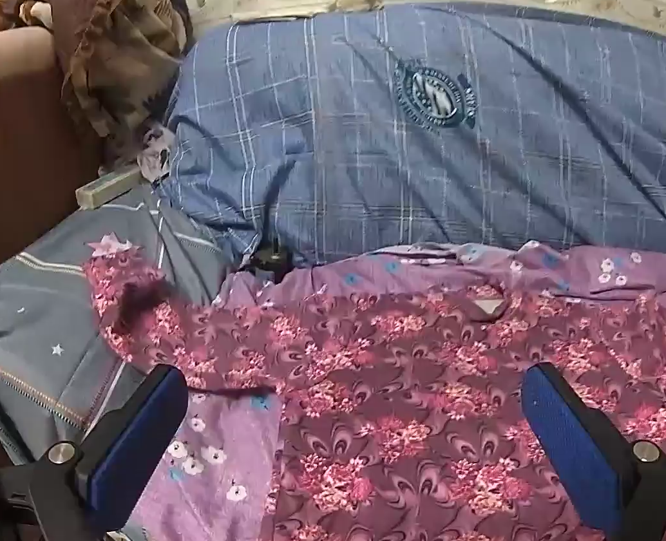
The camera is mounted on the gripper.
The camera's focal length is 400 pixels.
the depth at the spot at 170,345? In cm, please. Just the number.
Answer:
47.6
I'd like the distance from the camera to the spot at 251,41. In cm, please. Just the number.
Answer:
65.3
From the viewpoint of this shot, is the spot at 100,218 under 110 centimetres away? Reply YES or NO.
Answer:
YES
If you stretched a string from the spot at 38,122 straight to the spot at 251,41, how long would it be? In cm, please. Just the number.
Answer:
42.6
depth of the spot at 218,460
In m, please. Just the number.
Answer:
0.359
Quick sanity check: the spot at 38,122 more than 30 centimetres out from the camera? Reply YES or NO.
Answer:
YES
